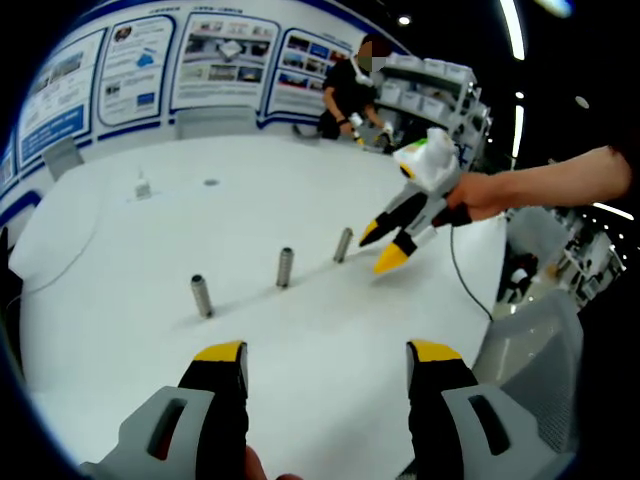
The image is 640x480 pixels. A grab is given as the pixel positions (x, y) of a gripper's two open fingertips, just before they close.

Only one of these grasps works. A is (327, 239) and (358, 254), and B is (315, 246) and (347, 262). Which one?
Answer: A

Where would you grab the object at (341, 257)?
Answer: [[332, 241], [353, 252]]

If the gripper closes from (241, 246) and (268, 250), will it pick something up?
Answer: No

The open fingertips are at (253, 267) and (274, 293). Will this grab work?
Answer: No

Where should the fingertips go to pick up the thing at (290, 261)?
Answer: [[269, 267], [299, 272]]

